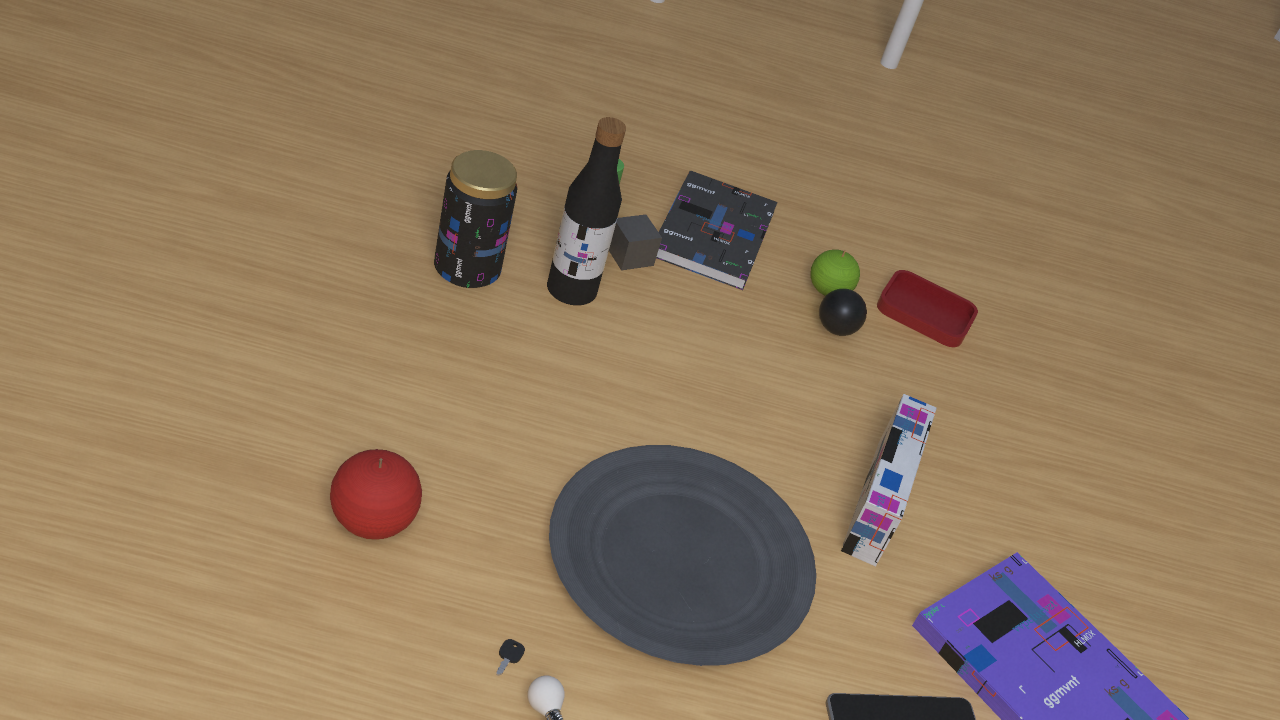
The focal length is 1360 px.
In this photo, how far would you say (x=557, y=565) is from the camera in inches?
50.21

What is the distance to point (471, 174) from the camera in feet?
4.803

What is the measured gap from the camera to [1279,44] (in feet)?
8.269

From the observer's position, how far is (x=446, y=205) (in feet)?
4.880

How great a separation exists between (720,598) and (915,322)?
523 millimetres

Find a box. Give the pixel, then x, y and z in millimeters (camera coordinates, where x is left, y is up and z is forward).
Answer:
[889,480], at (-250, -121, 1361)

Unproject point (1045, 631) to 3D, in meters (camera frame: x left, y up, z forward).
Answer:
(-0.400, -0.268, 1.341)

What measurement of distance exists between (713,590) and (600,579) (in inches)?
4.42

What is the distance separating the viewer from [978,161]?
1991 millimetres

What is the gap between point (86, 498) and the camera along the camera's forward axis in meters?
1.234

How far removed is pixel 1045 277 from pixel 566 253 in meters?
0.689

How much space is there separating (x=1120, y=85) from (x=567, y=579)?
1.476 meters

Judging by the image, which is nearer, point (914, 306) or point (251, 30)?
point (914, 306)

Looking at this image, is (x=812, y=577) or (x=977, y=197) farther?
(x=977, y=197)

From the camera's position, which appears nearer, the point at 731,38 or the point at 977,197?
the point at 977,197

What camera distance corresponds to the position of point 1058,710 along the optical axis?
1.275 m

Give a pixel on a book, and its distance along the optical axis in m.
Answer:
(715, 229), 1.705 m

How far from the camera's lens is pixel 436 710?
1.159 meters

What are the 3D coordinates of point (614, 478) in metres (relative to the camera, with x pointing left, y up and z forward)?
(0.026, -0.120, 1.376)
